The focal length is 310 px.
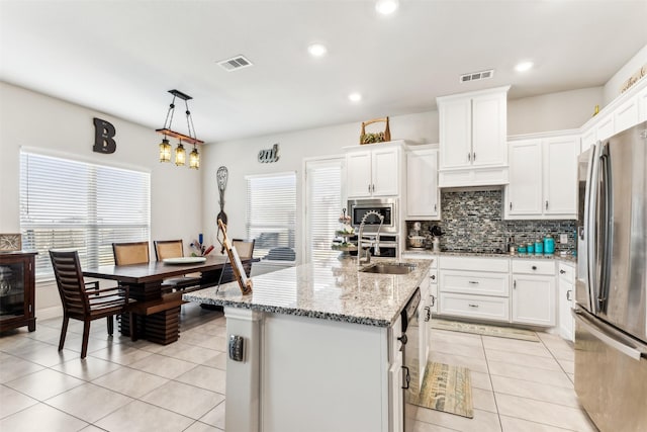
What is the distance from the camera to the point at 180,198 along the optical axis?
5789 mm

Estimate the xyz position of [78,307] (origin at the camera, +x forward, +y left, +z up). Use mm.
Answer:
(2850, 2280, -846)

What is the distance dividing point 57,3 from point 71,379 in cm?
284

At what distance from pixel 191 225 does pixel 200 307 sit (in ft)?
6.69

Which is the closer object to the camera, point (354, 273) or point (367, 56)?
point (354, 273)

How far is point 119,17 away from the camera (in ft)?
7.81

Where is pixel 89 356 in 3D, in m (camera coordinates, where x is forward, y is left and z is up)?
(2.82, 2.15, -1.29)

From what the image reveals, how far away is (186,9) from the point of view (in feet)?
7.54

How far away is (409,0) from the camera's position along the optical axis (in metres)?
2.20

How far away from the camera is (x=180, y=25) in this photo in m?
2.48

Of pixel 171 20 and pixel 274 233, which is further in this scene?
pixel 274 233

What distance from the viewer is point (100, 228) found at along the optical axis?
455cm

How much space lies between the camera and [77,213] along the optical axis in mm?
4262

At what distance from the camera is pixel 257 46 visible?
2.78m

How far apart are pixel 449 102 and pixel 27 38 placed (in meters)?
4.30

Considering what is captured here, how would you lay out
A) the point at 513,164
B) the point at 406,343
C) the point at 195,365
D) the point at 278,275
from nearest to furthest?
the point at 406,343 < the point at 278,275 < the point at 195,365 < the point at 513,164

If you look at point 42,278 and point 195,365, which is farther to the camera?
point 42,278

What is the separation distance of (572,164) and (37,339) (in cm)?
614

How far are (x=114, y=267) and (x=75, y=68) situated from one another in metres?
2.15

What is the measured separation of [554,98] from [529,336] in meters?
2.89

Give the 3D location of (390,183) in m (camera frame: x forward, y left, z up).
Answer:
(4.13, -0.91, 0.44)

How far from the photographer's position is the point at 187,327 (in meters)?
3.67

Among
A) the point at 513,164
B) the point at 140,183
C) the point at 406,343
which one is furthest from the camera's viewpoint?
the point at 140,183
